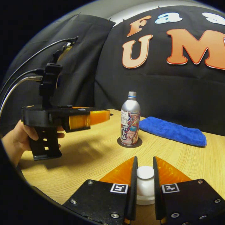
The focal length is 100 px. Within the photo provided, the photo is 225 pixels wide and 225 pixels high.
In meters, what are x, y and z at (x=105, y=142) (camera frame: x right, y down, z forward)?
(-0.031, 0.122, 0.358)

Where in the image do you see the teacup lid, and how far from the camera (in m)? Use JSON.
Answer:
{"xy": [145, 172], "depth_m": 0.099}

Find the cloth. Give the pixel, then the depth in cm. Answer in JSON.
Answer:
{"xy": [173, 130], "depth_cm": 37.6}

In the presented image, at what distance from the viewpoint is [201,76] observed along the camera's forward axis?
0.295m

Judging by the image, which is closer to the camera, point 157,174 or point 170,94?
point 157,174

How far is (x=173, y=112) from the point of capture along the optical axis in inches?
18.21

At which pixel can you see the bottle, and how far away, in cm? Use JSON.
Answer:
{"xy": [130, 119], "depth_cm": 29.3}

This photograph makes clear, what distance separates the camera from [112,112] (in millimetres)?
780

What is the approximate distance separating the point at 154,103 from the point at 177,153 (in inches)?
14.75

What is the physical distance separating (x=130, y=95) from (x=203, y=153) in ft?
1.110

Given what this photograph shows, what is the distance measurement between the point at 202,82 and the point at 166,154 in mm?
402

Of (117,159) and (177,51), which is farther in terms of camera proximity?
(177,51)

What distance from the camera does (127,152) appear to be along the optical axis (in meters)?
0.287

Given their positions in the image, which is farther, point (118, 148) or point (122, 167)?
point (118, 148)

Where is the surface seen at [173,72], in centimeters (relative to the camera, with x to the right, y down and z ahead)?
(30.0, -24.6, 41.0)

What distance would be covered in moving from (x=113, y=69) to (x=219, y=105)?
81.1 centimetres

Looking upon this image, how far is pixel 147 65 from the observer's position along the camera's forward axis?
52.9 centimetres

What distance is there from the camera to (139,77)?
0.596m

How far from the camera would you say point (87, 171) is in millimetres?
206

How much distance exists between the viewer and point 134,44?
0.581 metres

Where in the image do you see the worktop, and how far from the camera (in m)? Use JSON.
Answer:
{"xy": [209, 168], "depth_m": 0.129}
